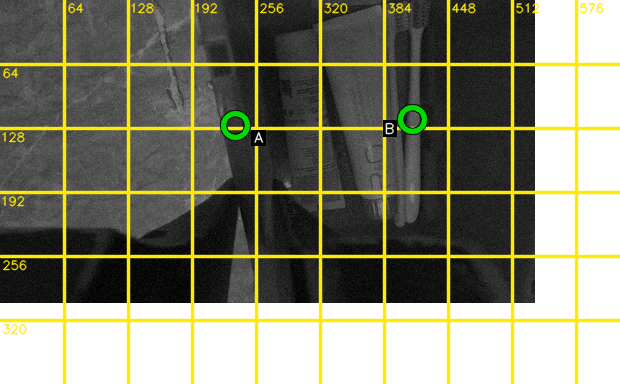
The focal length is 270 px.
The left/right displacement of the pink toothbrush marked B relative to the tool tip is 0.120 m right.
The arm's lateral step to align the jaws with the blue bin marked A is 0.008 m left.
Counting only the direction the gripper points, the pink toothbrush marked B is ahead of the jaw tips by 0.075 m.
